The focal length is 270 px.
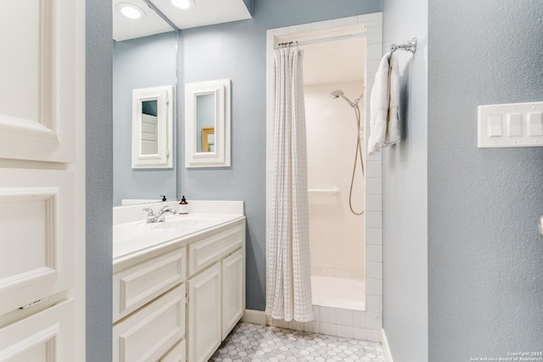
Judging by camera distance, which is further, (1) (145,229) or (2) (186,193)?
(2) (186,193)

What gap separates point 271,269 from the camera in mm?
1994

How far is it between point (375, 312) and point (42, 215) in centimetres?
194

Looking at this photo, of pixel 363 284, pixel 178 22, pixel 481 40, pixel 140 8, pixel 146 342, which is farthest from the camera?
pixel 363 284

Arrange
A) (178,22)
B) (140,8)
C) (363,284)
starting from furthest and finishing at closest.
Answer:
(363,284) → (178,22) → (140,8)

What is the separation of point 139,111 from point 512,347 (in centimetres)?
213

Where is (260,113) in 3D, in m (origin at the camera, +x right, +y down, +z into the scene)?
(-0.09, -0.52, 2.10)

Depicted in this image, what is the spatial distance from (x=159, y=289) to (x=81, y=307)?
17.2 inches

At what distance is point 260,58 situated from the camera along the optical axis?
2090mm

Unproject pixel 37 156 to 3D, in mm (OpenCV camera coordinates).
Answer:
(-515, -54, 604)

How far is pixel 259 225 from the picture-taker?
2096 millimetres

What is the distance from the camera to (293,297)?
6.36 ft

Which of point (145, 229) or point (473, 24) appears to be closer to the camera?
point (473, 24)

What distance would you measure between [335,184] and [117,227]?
2.15 m

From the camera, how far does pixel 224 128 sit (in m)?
2.15

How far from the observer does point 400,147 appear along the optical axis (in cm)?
128

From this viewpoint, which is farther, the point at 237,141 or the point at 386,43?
the point at 237,141

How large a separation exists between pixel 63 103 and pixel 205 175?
1.55 metres

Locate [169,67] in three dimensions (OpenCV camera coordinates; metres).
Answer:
(-0.80, -0.89, 2.14)

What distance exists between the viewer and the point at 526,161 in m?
0.83

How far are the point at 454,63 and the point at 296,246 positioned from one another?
4.60 ft

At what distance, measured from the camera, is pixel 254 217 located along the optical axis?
6.91 ft

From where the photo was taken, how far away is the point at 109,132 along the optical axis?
0.83 meters
